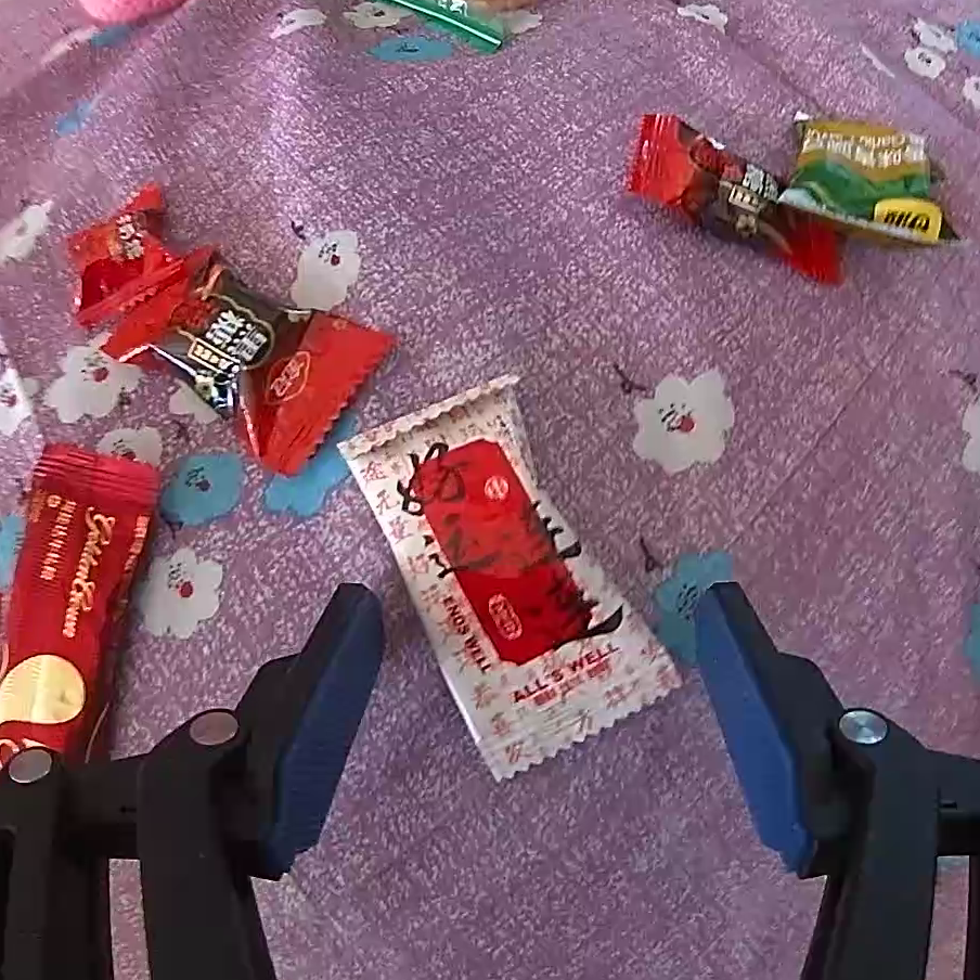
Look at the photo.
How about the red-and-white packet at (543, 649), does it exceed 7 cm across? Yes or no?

no

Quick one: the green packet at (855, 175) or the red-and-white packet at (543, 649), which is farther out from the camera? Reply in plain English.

The green packet is further.

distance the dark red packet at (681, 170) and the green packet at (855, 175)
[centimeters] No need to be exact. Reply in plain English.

roughly 5 cm

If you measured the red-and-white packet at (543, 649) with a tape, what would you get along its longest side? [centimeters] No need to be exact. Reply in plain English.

around 7 cm

